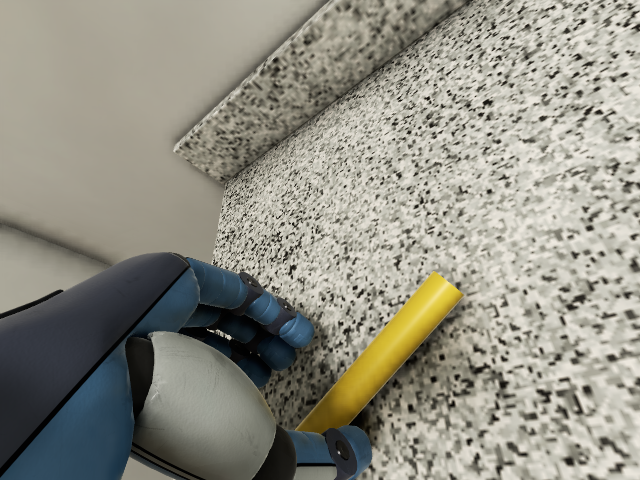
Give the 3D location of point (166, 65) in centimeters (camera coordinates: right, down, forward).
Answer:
(-12.0, -13.7, 28.2)

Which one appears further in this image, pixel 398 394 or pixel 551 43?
pixel 551 43

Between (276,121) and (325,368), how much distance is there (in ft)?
0.706

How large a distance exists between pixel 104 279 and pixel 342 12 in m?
0.236

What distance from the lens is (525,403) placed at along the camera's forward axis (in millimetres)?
123

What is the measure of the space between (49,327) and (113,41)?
0.282 m

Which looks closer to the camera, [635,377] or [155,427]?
[155,427]

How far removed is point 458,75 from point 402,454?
20.5 centimetres

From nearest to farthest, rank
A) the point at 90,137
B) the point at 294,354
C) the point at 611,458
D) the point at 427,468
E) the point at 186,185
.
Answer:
the point at 611,458
the point at 427,468
the point at 294,354
the point at 90,137
the point at 186,185

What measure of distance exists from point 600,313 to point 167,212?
0.414 metres

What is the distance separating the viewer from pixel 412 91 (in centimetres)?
23.9

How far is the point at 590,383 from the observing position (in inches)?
4.51

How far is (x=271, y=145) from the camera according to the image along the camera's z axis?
0.333 metres

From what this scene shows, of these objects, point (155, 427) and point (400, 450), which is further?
point (400, 450)

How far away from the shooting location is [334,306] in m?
0.200

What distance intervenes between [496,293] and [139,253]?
1.548 ft

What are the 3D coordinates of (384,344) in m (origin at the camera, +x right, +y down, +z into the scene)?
(0.027, 0.044, 0.152)

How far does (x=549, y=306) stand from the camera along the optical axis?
132 mm

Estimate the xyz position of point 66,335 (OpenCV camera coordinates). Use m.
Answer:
(-0.044, 0.017, 0.062)

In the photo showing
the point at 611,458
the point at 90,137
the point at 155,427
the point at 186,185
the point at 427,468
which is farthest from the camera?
the point at 186,185

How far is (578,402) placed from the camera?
0.114m

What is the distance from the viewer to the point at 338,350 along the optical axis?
185 millimetres

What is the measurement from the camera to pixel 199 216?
1.417ft
